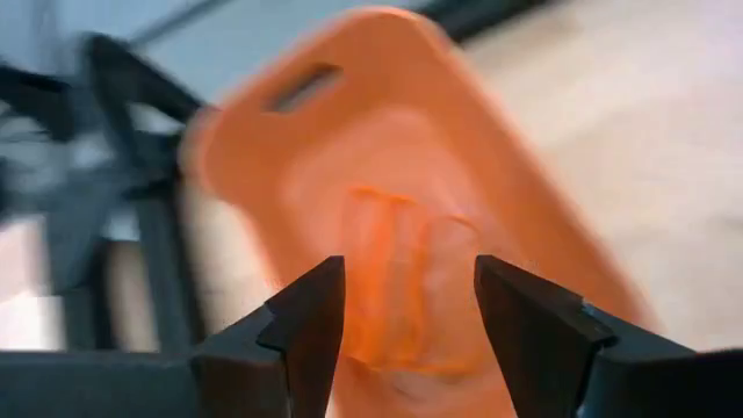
fingers to the orange basket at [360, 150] how far
I need it in centimetres. Format: JSON Answer: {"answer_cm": 9.2}
